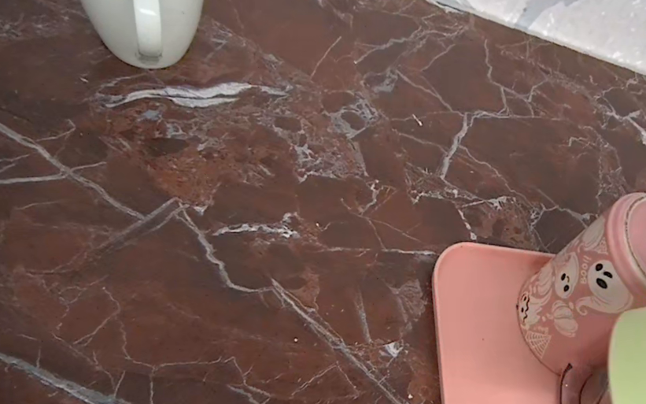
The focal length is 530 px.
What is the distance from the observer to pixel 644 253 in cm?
29.1

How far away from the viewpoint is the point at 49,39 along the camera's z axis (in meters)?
0.434

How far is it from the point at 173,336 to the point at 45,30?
22.9 centimetres

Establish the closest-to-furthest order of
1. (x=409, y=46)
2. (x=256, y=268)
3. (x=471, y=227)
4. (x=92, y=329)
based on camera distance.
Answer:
(x=92, y=329) < (x=256, y=268) < (x=471, y=227) < (x=409, y=46)

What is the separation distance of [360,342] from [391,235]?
0.285 ft

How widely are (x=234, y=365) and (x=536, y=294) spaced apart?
0.209 metres

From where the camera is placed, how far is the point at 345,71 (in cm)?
48.3

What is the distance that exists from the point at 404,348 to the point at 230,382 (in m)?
0.114

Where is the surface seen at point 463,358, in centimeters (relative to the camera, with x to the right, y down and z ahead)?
(9.9, 10.4, 35.6)

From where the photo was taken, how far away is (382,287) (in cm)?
37.9

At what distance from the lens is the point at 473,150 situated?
1.538ft

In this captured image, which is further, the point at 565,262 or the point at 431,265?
the point at 431,265

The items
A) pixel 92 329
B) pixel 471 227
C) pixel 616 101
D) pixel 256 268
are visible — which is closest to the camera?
pixel 92 329

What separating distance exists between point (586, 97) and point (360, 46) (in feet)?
0.825

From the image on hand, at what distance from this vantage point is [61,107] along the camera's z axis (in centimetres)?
40.5

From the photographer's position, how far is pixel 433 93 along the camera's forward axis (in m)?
0.495

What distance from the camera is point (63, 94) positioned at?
412 mm

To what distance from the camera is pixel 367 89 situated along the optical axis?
0.479 meters

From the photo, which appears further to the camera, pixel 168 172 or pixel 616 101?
pixel 616 101

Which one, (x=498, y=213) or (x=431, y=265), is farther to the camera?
(x=498, y=213)

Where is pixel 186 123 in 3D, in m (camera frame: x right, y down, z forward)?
(-0.091, -0.048, 0.420)

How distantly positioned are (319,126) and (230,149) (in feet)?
0.238

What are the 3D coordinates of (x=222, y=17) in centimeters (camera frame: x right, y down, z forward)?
(-7.4, -13.4, 48.3)
